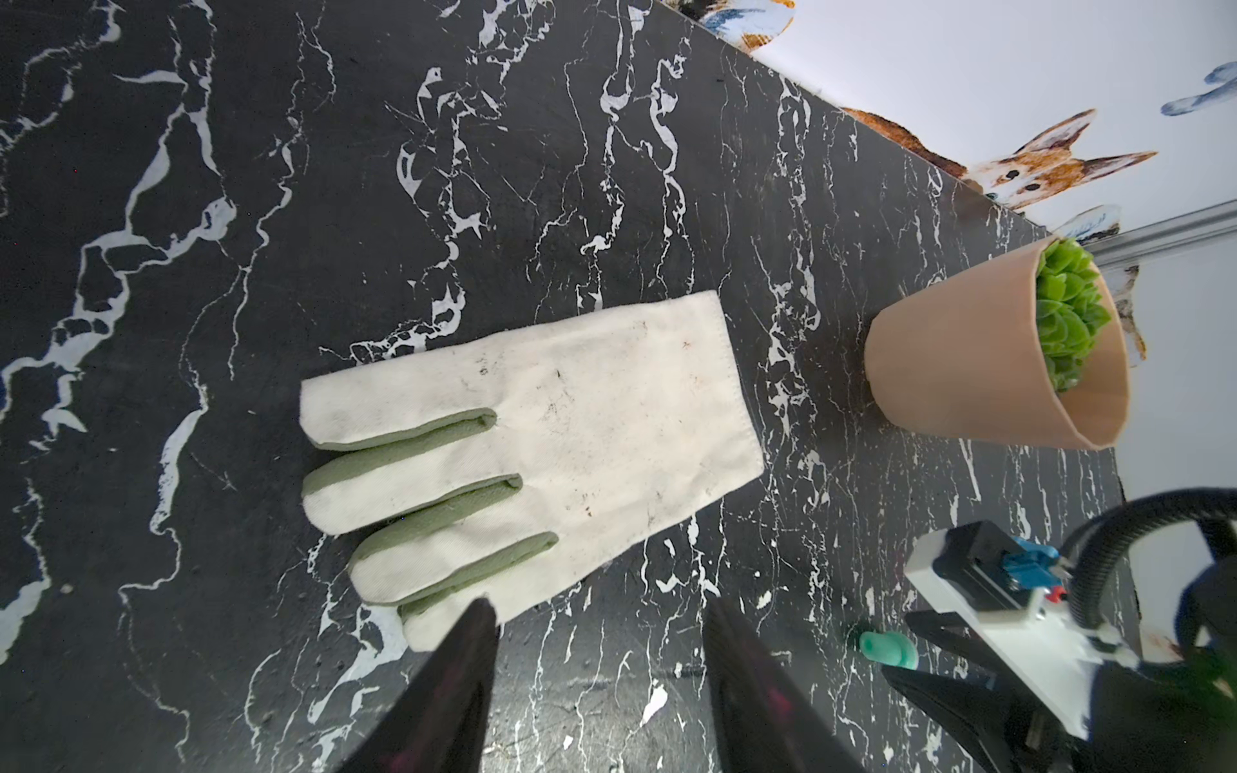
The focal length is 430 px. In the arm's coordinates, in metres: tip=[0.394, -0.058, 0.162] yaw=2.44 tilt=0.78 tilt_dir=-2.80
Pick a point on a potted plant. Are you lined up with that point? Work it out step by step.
Potted plant: at (994, 355)
Spot straight below the gripper: (484, 533)
Offset right in the picture ≈ 0.301 m
Offset up in the picture ≈ 0.095 m
Picture right, in the arm's axes = (cos(yaw), sin(yaw)) = (cos(2.44), sin(2.44)) = (-0.764, 0.645)
Picture up, in the arm's axes = (-sin(yaw), cos(yaw)) = (-0.645, -0.764)
Move = offset right × picture right + offset up × picture up = 0.301 × (-0.764, 0.645) + 0.095 × (-0.645, -0.764) = (-0.291, 0.122) m
Target = tip + move = (0.394, -0.058) + (-0.291, 0.122) = (0.103, 0.064) m
Length of the move = √((-0.291)² + 0.122²) = 0.316 m
Lined up (within 0.02 m)? 0.316 ≥ 0.02, so no
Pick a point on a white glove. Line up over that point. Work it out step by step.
White glove: at (547, 441)
Spot straight below the gripper: (484, 533)
Offset right in the picture ≈ 0.032 m
Offset up in the picture ≈ 0.043 m
Picture right, in the arm's axes = (cos(yaw), sin(yaw)) = (cos(2.44), sin(2.44)) = (-0.764, 0.645)
Picture up, in the arm's axes = (-sin(yaw), cos(yaw)) = (-0.645, -0.764)
Move = offset right × picture right + offset up × picture up = 0.032 × (-0.764, 0.645) + 0.043 × (-0.645, -0.764) = (-0.052, -0.012) m
Target = tip + move = (0.394, -0.058) + (-0.052, -0.012) = (0.342, -0.070) m
Length of the move = √((-0.052)² + (-0.012)²) = 0.053 m
Already lined up (within 0.02 m)? 0.053 ≥ 0.02, so no
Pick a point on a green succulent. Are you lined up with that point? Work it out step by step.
Green succulent: at (1071, 315)
Spot straight below the gripper: (484, 533)
Offset right in the picture ≈ 0.341 m
Offset up in the picture ≈ 0.117 m
Picture right, in the arm's axes = (cos(yaw), sin(yaw)) = (cos(2.44), sin(2.44)) = (-0.764, 0.645)
Picture up, in the arm's axes = (-sin(yaw), cos(yaw)) = (-0.645, -0.764)
Move = offset right × picture right + offset up × picture up = 0.341 × (-0.764, 0.645) + 0.117 × (-0.645, -0.764) = (-0.336, 0.131) m
Target = tip + move = (0.394, -0.058) + (-0.336, 0.131) = (0.058, 0.073) m
Length of the move = √((-0.336)² + 0.131²) = 0.361 m
Lined up (within 0.02 m)? 0.361 ≥ 0.02, so no
